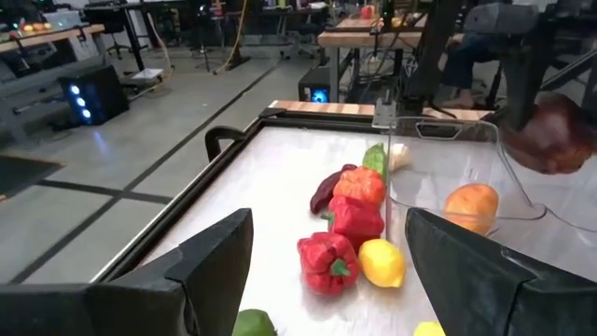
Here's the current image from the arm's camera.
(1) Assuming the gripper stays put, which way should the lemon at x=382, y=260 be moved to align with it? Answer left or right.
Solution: left
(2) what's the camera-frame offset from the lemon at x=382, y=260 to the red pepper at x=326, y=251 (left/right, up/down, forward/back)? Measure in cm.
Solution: left: 6.7, up: 1.4 and back: 1.0
